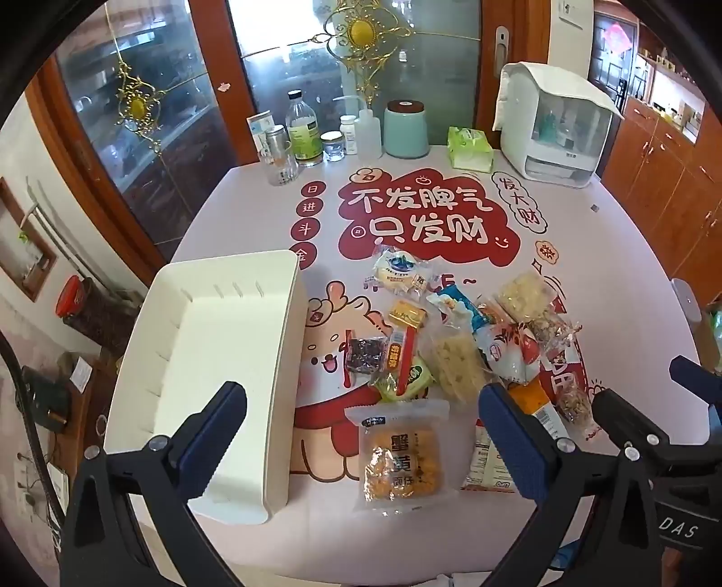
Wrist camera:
What's the depth of the spot at (303,106) in this frame?
49.4 centimeters, roughly.

What's the depth of the spot at (481,147) in this frame?
49.9 centimeters, roughly.

What's the depth of the spot at (544,398) in this frame?
26.0 centimeters, roughly.

What's the depth of the spot at (228,298) in this frame?
40.2 centimeters, roughly.

What's the depth of the spot at (243,156) in this frame?
64.9 centimeters, roughly.

